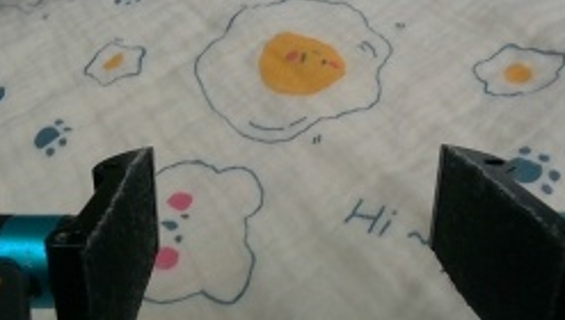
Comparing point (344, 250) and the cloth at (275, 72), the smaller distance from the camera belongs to point (344, 250).
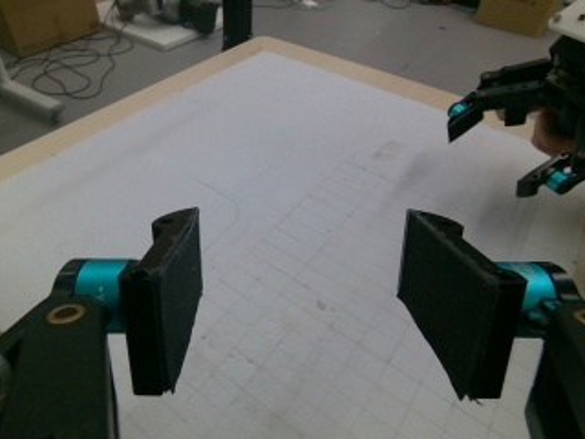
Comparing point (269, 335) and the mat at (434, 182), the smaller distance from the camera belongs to point (269, 335).
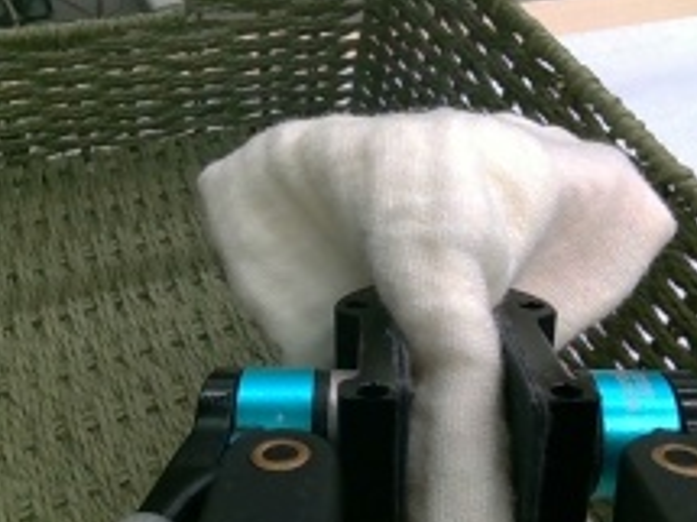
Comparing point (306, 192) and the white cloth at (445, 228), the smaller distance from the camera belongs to the white cloth at (445, 228).
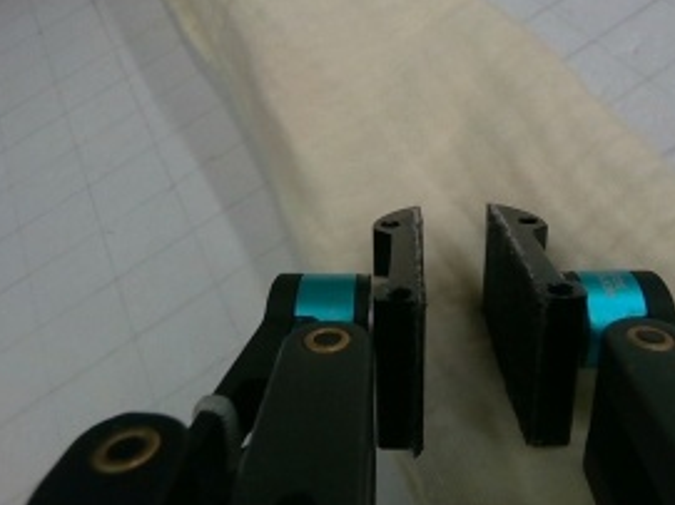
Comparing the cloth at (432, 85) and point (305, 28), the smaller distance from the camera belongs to the cloth at (432, 85).
